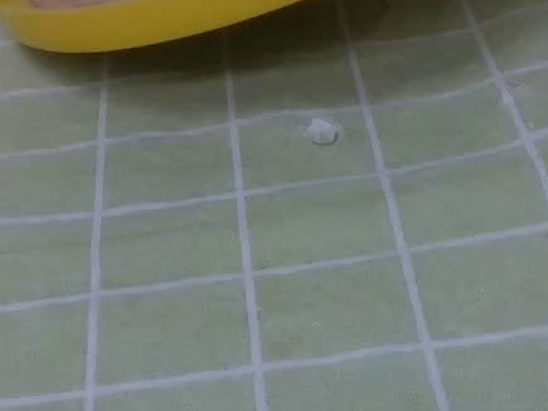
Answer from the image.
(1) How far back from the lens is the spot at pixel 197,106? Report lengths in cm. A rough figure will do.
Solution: 42 cm
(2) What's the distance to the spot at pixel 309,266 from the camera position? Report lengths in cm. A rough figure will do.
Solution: 35 cm
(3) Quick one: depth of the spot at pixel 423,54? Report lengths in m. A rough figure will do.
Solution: 0.42 m
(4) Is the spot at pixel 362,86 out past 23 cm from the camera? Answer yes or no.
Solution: Yes
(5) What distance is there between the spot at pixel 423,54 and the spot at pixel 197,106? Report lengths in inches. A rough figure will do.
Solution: 3 in
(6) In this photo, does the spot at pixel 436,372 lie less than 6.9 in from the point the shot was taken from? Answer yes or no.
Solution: No
